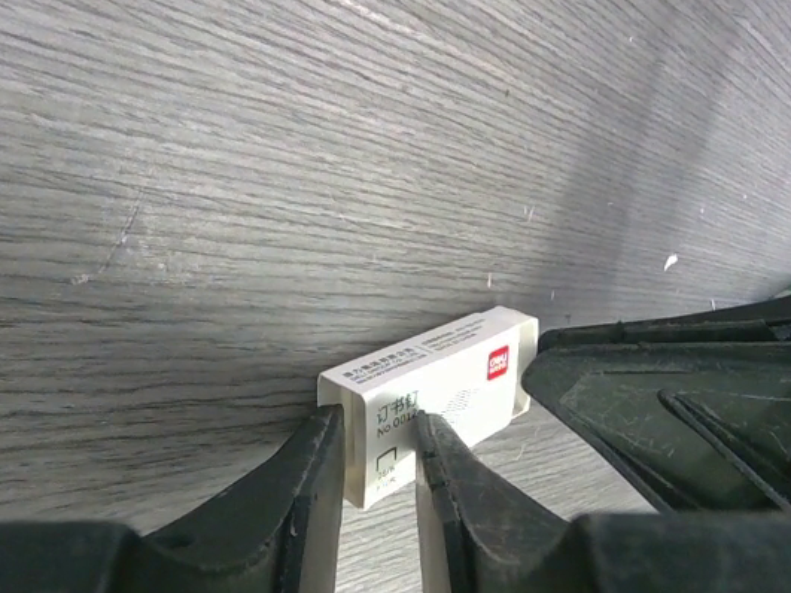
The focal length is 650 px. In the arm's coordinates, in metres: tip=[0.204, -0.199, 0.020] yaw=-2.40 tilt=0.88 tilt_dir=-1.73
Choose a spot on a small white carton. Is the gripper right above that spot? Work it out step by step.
Small white carton: pixel (446, 373)
Spot straight below the gripper: (373, 423)
Error right in the picture ≈ 0.018 m
Error up in the picture ≈ 0.009 m
Picture right, in the arm's axes = (cos(yaw), sin(yaw)) = (cos(-2.40), sin(-2.40)) = (-0.737, -0.675)
Picture up, in the arm's axes = (-sin(yaw), cos(yaw)) = (0.675, -0.737)
Move = error right × picture right + error up × picture up = 0.018 × (-0.737, -0.675) + 0.009 × (0.675, -0.737) = (-0.007, -0.019) m
Target = tip + move = (0.204, -0.199) + (-0.007, -0.019) = (0.197, -0.218) m
Length of the move = √((-0.007)² + (-0.019)²) = 0.02025 m
Lined up (within 0.02 m)? 0.02025 ≥ 0.02, so no
